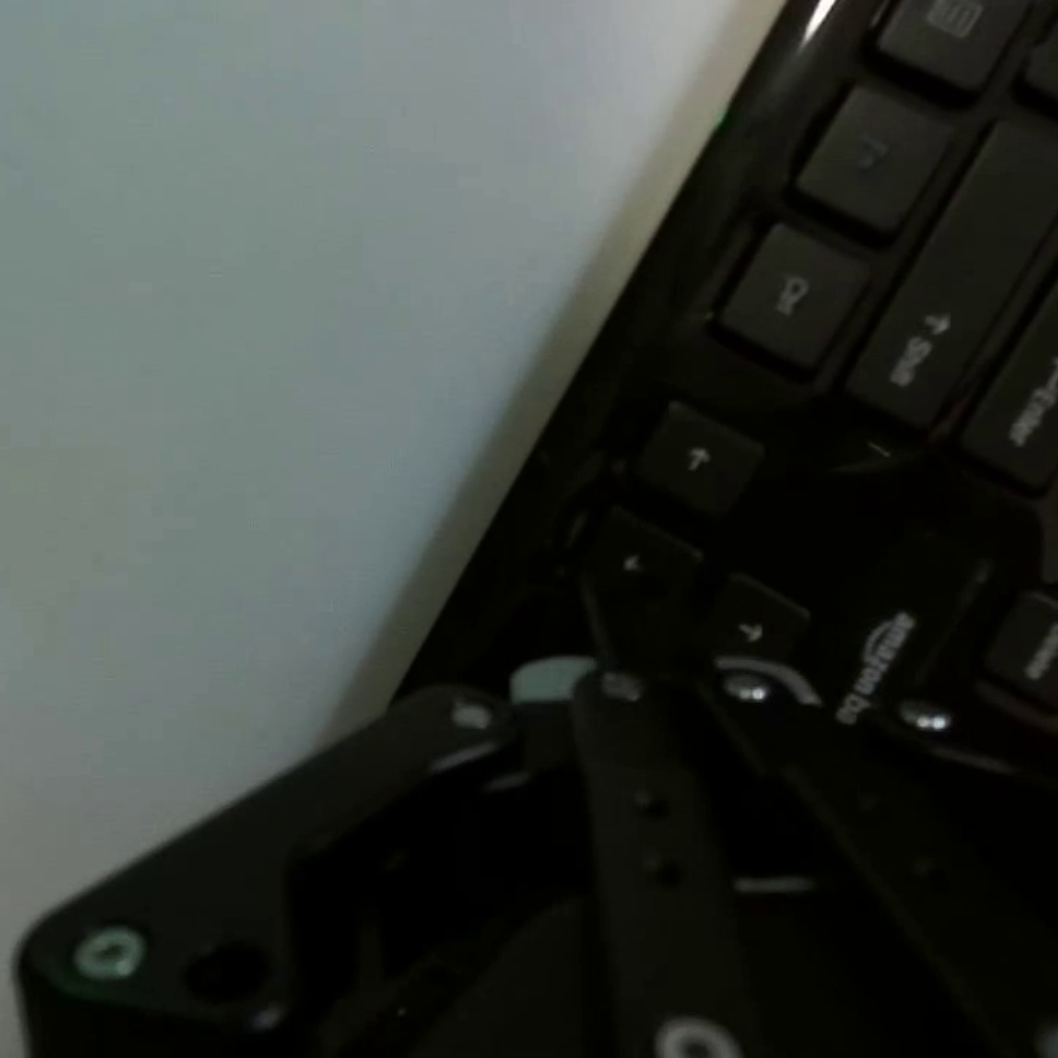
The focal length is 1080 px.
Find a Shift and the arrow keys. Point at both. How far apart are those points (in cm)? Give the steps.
Shift: pixel (967, 278), depth ≈ 16.3 cm
Arrow keys: pixel (698, 459), depth ≈ 17.0 cm
Offset in the image plane ≈ 4.7 cm
Depth offset = 17.0 − 16.3 = 0.7 cm
Straight-line distance = √(offset in the image plane² + depth offset²) = √(4.7² + 0.7²) = 4.8 cm
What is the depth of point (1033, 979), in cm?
7.4
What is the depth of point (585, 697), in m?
0.126
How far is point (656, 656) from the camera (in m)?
0.145
